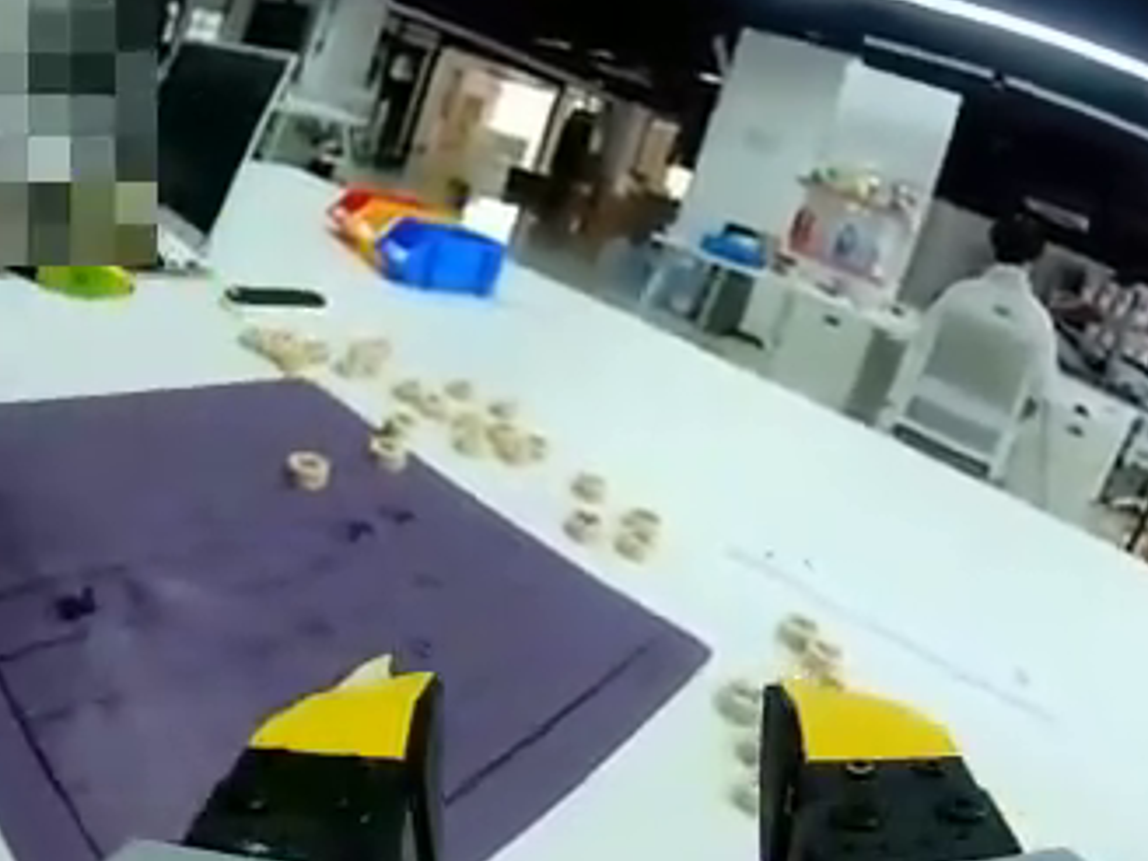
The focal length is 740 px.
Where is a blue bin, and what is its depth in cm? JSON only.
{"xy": [432, 257], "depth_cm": 100.7}
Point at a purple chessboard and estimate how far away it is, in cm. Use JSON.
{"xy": [131, 589], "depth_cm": 28.0}
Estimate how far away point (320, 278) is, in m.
0.881
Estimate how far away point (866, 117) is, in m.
4.024
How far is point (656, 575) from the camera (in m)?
0.476
